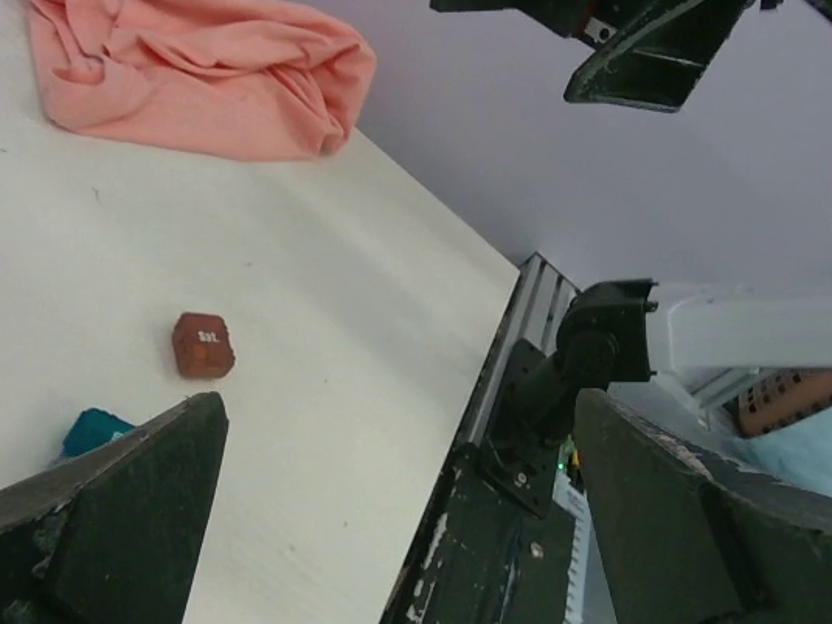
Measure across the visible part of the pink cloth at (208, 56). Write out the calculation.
Actual span ≈ 29.9 cm
Edge pixels: (32, 28), (367, 83)
Span in pixels = √((367 − 32)² + (83 − 28)²) = 339 px
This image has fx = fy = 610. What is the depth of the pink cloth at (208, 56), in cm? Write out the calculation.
Depth = focal length × actual span ÷ span in pixels = 610 × 29.9 ÷ 339 = 53.8 cm
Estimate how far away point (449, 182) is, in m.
0.776
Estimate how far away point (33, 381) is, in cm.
30.6
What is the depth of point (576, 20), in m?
0.327
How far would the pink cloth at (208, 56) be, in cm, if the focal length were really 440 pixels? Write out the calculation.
Depth = focal length × actual span ÷ span in pixels = 440 × 29.9 ÷ 339 = 38.8 cm
